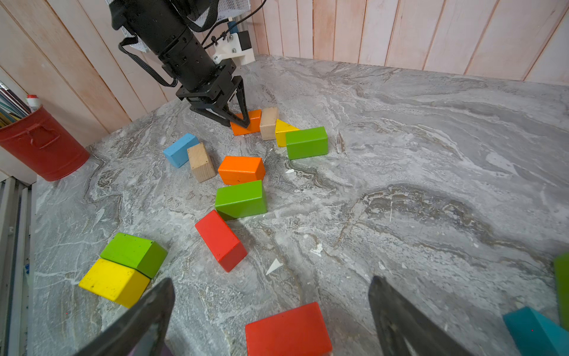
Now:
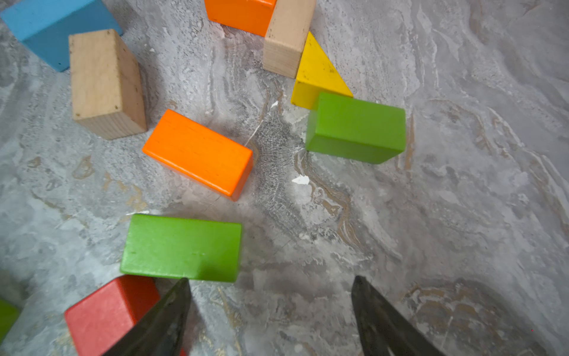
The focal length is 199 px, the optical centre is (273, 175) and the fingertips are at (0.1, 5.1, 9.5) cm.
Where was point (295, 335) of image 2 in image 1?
[302, 231]
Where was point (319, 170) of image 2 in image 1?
[298, 165]
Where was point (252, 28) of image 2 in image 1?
[255, 129]
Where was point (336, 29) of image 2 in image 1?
[293, 117]
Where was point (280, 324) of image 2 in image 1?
[293, 228]
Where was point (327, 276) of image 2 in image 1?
[313, 203]
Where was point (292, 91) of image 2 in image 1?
[277, 142]
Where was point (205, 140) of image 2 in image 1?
[241, 159]
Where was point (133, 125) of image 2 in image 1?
[211, 170]
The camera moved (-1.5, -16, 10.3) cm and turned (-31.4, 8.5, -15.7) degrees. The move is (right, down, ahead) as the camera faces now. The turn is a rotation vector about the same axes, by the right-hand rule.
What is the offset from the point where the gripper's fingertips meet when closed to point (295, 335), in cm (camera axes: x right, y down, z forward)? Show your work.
In image 1: (302, 231)
Lens distortion: small
Corrected for the turn = (302, 231) rotated by (31.4, -8.5, 15.7) degrees = (271, 122)
Shift in y = 122 − 335 = -213 px
Pixels from centre = 122 − 175 = -53 px
Depth = (focal length × move down − pixels from centre × move ahead) / shift = (199 × (-16) − (-53) × 10.3) / (-213) = (-3184 − (-545.9)) / (-213) = -2638.1 / (-213) = 12.4 cm
Right of the camera ≈ 1.4 cm
Down from the camera ≈ 9.4 cm
From the fingertips = (right, down, depth) − fingertips = (1.4, 9.4, 12.4) − (0.1, 5.1, 9.5) = (1.3, 4.3, 2.9) cm
Between the fingers? no
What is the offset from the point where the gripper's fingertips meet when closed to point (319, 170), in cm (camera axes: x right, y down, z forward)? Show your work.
In image 1: (298, 165)
Lens distortion: small
Corrected for the turn = (298, 165) rotated by (31.4, -8.5, 15.7) degrees = (289, 47)
Shift in y = 47 − 170 = -123 px
Pixels from centre = 47 − 175 = -128 px
Depth = (focal length × move down − pixels from centre × move ahead) / shift = (199 × (-16) − (-128) × 10.3) / (-123) = (-3184 − (-1318.4)) / (-123) = -1865.6 / (-123) = 15.2 cm
Right of the camera = (x − centre x) × depth / focal length = (319 − 273) × 15.2 / 199 = 3.5 cm
Down from the camera = (y − centre y) × depth / focal length = (170 − 175) × 15.2 / 199 = -0.4 cm
From the fingertips = (right, down, depth) − fingertips = (3.5, -0.4, 15.2) − (0.1, 5.1, 9.5) = (3.4, -5.5, 5.7) cm
Between the fingers? no
